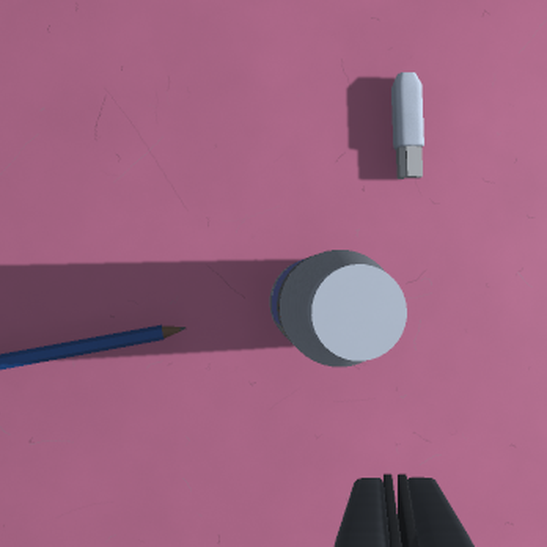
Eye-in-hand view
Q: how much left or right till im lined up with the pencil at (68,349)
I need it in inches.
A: 5.4 in left
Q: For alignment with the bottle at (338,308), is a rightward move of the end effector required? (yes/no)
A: no
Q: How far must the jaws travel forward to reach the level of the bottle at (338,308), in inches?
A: 3.4 in
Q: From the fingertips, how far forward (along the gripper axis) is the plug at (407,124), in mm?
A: 230 mm
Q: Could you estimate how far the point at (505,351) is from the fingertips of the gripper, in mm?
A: 239 mm
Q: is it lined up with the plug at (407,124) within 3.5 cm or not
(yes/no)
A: no
